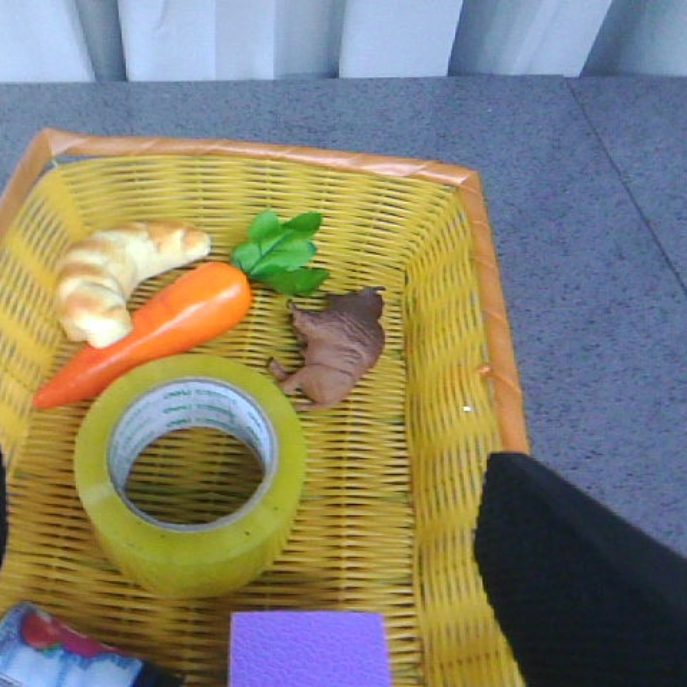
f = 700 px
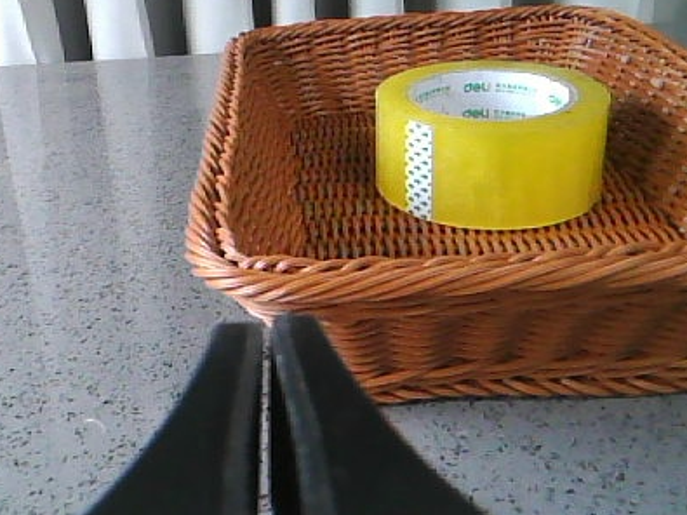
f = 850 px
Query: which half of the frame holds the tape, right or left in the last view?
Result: right
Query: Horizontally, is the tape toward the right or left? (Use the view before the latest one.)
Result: left
